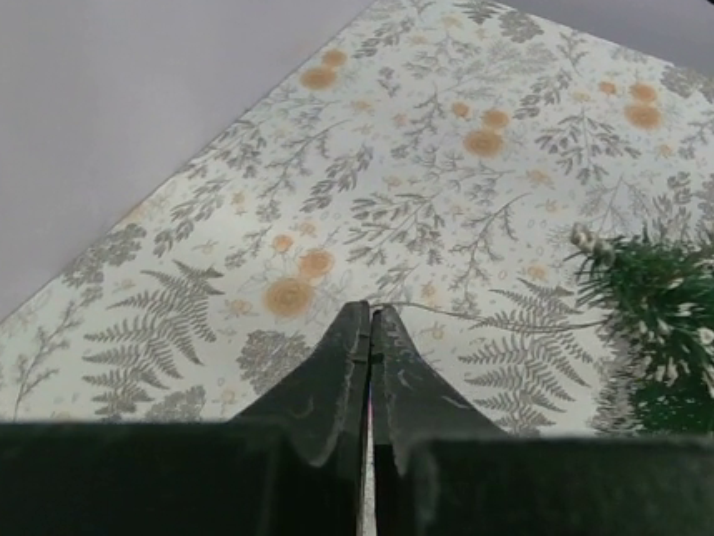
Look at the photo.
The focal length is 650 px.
Would you say pixel (163, 77) sits under 40 centimetres away from the camera?
nope
Between pixel (360, 400) and pixel (337, 7), what's closest to the camera?
pixel (360, 400)
I need to know: is pixel (585, 122) over 90 centimetres from the camera?
nope
distance camera pixel (483, 385)
Write numbers in words.
fifty centimetres
In terms of distance to the camera, which is greater: pixel (666, 37) or pixel (59, 343)?
pixel (666, 37)
